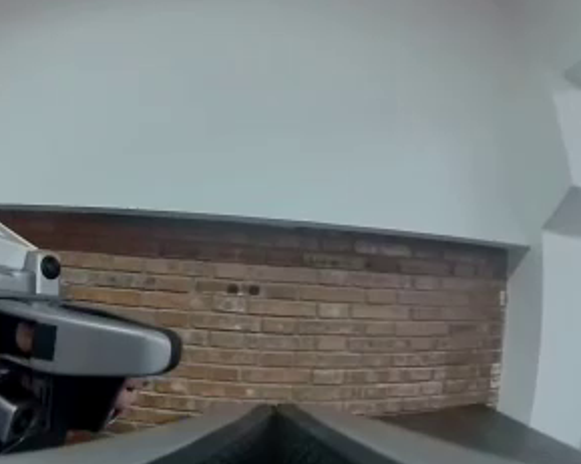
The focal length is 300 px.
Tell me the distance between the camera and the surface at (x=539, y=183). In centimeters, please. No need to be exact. 101
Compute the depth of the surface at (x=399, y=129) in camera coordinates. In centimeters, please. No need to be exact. 103
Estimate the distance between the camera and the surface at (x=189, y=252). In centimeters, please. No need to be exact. 100
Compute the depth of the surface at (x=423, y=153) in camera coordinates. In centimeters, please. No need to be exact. 103
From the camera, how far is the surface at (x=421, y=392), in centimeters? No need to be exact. 102
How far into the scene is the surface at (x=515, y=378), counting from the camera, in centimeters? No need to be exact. 100
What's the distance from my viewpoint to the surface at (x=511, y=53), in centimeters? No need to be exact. 122
